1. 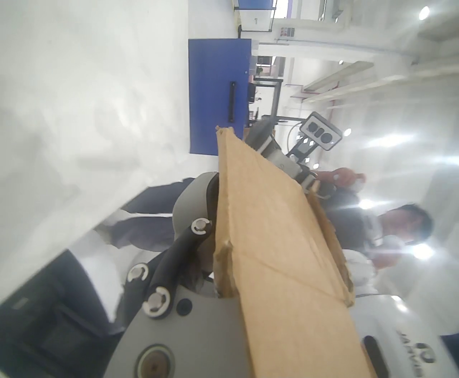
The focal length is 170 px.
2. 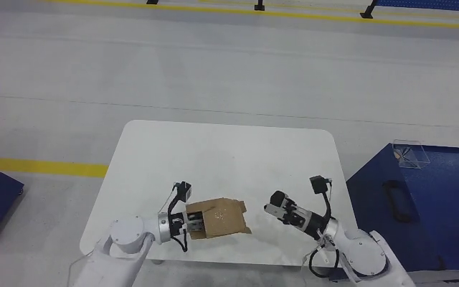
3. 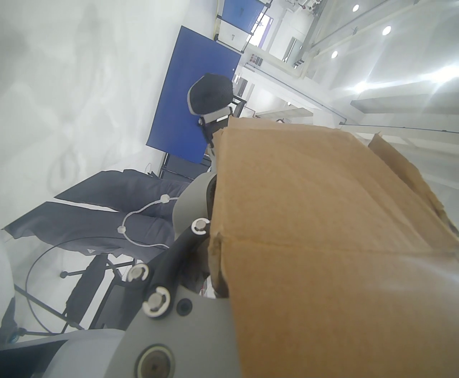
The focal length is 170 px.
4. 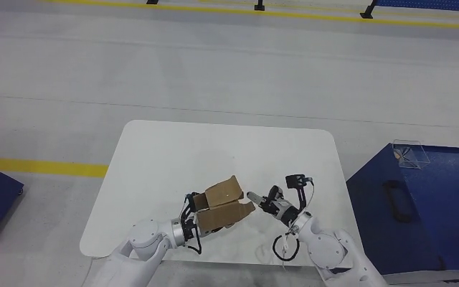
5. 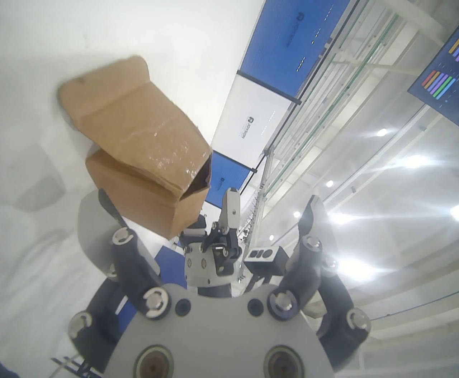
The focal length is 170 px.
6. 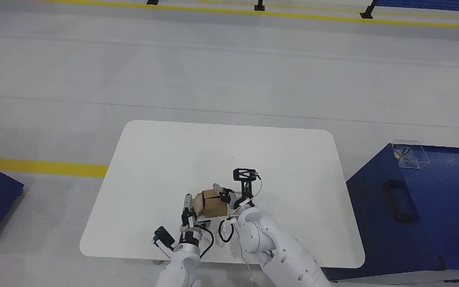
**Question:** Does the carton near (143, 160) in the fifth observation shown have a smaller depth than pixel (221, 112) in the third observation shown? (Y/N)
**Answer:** Y

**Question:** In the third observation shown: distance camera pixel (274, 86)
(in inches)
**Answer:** approximately 196.9in

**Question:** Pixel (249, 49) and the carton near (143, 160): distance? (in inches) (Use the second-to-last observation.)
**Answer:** approximately 119.8in

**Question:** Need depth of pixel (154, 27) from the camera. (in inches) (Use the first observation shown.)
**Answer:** approximately 13.1in

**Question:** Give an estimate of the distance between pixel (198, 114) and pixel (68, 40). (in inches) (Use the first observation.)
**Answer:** approximately 17.8in

